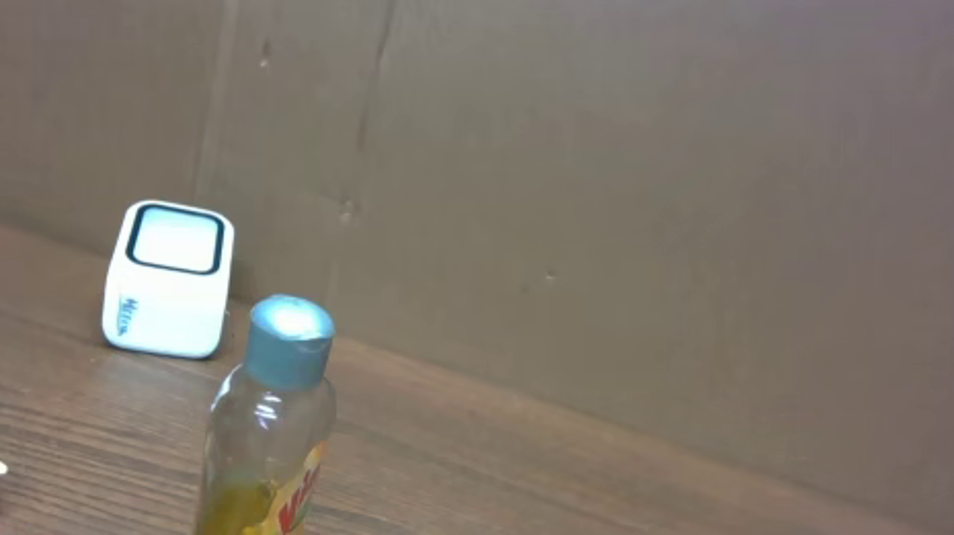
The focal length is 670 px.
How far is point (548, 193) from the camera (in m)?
0.567
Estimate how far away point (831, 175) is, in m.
0.516
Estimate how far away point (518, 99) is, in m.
0.545
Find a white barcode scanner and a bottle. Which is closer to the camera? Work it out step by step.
White barcode scanner: at (169, 271), depth: about 51.1 cm
Bottle: at (273, 406), depth: about 23.9 cm
Compare the depths: 23.9 < 51.1
Closer to the camera: bottle
